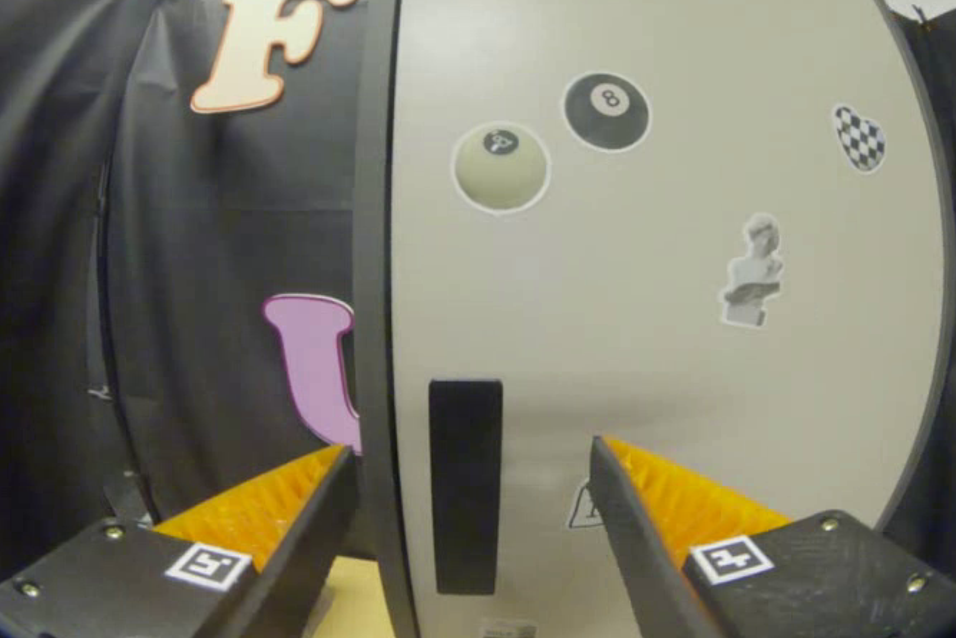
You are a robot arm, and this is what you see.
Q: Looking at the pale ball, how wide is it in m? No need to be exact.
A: 0.04
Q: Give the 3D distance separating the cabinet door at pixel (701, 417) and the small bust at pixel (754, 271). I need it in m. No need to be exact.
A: 0.09
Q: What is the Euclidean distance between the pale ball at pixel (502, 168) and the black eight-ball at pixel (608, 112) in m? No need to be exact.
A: 0.06
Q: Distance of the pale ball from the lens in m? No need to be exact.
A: 0.21
